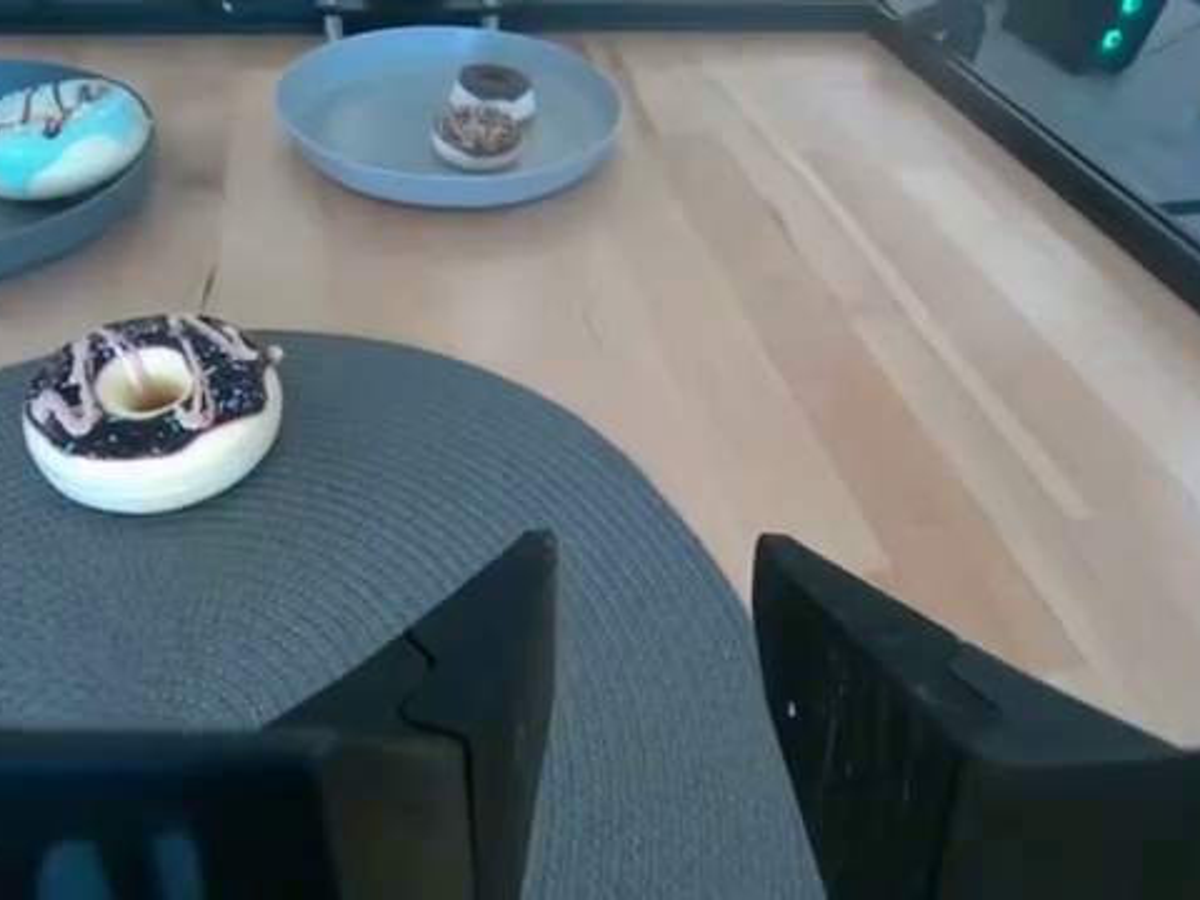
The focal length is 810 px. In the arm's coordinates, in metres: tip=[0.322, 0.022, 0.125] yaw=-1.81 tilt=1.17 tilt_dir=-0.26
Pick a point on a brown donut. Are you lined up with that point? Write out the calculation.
Brown donut: at (488, 118)
Going straight down, the gripper lands: below the image
Gap right in the image ~ -0.059 m
Gap up in the image ~ 0.370 m
Image right, in the arm's axes = (cos(yaw), sin(yaw)) = (cos(-1.81), sin(-1.81)) = (-0.237, -0.972)
Image up, in the arm's axes = (-sin(yaw), cos(yaw)) = (0.972, -0.237)
Move = gap right * image right + gap up * image up = -0.059 * (-0.237, -0.972) + 0.370 * (0.972, -0.237) = (0.374, -0.030) m
Goal = tip + move = (0.322, 0.022) + (0.374, -0.030) = (0.696, -0.008) m
Distance to move = sqrt(0.374**2 + (-0.030)**2) = 0.375 m
Lined up (within 0.02 m)? 0.375 >= 0.02, so no
